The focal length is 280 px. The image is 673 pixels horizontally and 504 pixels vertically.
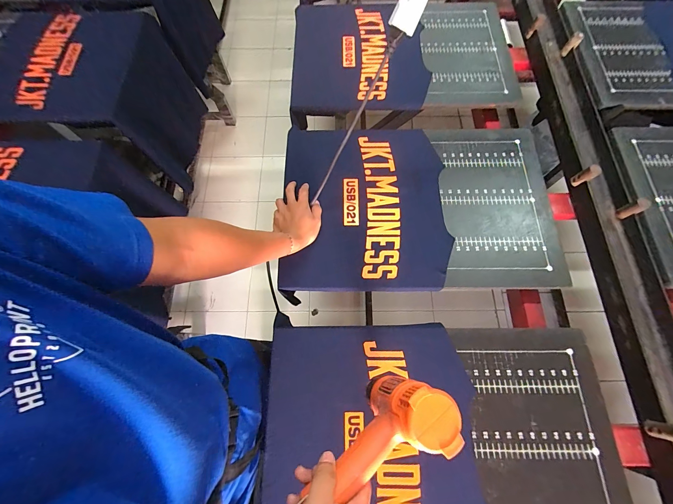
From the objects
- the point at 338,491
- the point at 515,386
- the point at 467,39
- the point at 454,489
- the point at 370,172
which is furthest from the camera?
the point at 467,39

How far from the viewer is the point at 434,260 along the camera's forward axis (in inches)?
23.48

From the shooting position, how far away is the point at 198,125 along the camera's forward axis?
1201 millimetres

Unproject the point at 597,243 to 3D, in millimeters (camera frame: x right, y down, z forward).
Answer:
(558, -17, 606)

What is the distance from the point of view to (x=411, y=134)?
2.361ft

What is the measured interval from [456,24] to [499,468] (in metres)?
1.107

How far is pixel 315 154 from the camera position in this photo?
767 millimetres

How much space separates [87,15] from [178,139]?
452mm

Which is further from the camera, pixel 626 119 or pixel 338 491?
pixel 626 119

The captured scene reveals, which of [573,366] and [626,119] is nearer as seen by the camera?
[573,366]

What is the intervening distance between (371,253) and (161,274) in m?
0.392

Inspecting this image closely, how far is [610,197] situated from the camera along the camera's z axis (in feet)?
2.111

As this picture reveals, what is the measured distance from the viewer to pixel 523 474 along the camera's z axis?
475 millimetres

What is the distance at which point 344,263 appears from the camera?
602 mm

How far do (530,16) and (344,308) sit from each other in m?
1.178

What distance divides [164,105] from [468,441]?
56.20 inches

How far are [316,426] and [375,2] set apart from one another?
1.367 meters

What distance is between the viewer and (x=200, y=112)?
3.938ft

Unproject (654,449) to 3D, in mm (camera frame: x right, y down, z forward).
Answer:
(562, 349, 502)

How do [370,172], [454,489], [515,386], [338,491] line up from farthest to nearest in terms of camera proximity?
[370,172] → [515,386] → [454,489] → [338,491]

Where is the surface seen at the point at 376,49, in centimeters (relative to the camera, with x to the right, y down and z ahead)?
(11.5, -58.2, 81.4)

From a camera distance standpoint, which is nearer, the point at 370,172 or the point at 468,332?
the point at 468,332

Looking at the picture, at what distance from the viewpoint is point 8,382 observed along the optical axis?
6.69 inches
